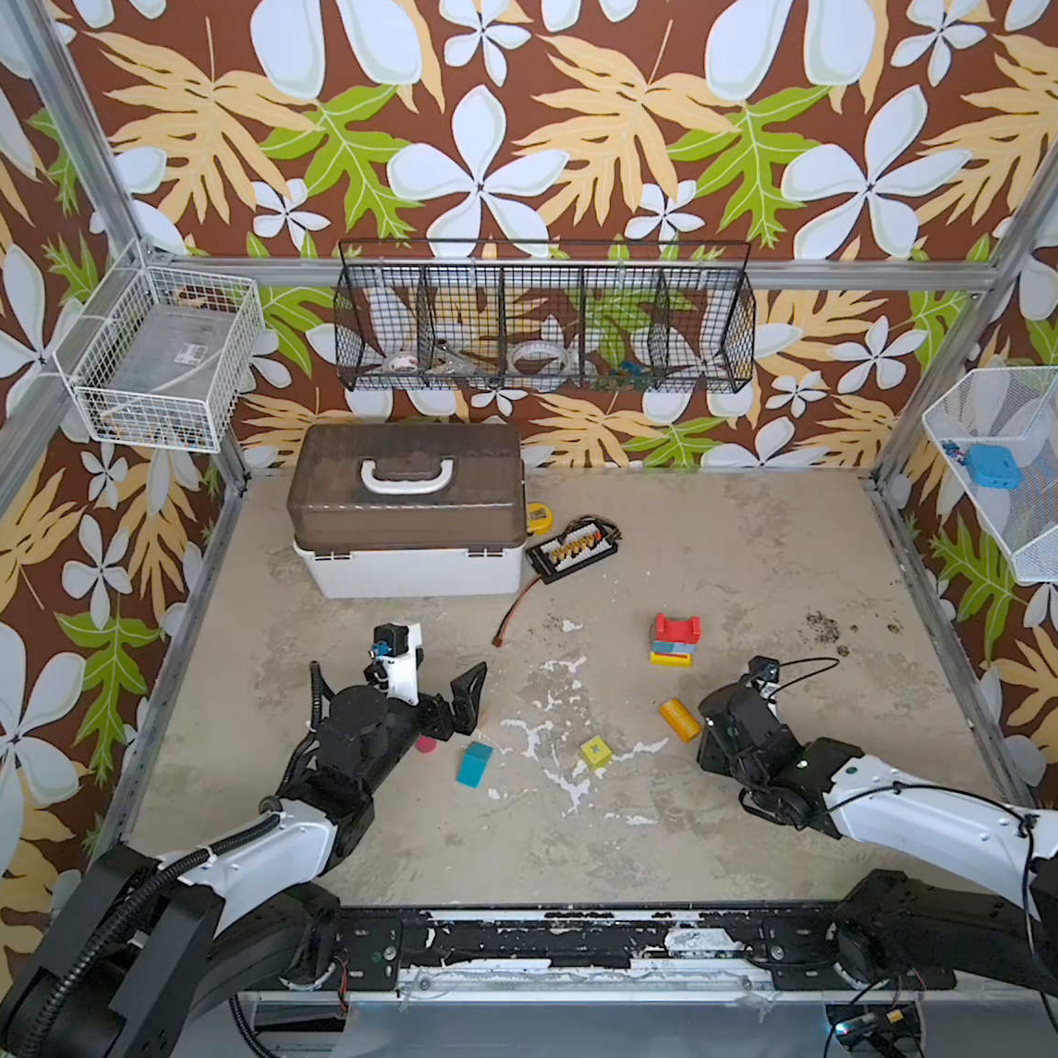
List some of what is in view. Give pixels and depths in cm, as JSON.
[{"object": "red arch block", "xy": [665, 628], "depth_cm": 95.1}, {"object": "blue object in basket", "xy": [993, 466], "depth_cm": 87.6}, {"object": "black base rail", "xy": [704, 945], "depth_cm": 76.4}, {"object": "teal triangular block", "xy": [471, 765], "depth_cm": 88.1}, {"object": "white wire basket", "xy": [162, 356], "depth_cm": 87.3}, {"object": "brown lid white toolbox", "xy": [414, 512], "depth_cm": 89.1}]
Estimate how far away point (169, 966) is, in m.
0.421
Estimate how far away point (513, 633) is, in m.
1.021
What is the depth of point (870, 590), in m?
1.077
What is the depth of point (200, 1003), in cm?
50.4
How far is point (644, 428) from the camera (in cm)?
119.0
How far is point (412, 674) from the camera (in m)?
0.753
